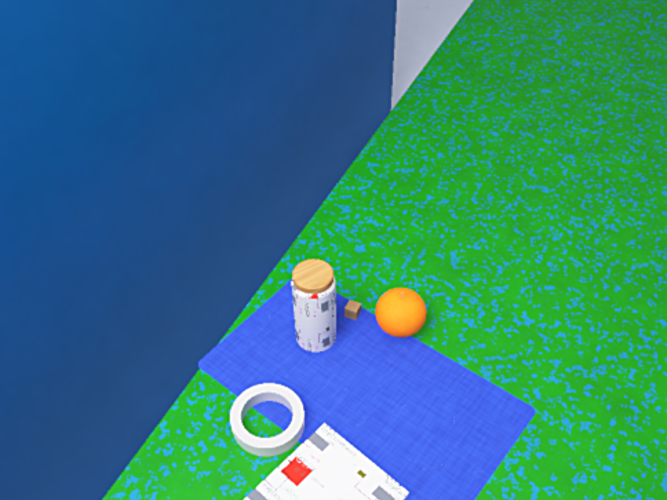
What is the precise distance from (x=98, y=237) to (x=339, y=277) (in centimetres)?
45.8

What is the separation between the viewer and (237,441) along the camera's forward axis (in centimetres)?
94.0

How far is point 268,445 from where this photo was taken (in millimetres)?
916

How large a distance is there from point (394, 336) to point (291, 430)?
232 mm

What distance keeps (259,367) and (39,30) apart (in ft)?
1.966

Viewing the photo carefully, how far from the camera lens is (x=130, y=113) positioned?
1211mm

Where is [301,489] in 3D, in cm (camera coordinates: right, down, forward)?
(-4.3, 32.0, 88.4)

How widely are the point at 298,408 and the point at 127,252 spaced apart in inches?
22.14

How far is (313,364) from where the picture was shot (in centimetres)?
104.2

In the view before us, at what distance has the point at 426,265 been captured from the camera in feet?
3.908

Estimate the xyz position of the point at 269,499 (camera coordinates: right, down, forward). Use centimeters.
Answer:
(-8.5, 33.1, 87.5)

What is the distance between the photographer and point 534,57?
1680 mm

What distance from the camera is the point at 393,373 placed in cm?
102.8

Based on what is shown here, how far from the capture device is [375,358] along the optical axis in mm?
1049
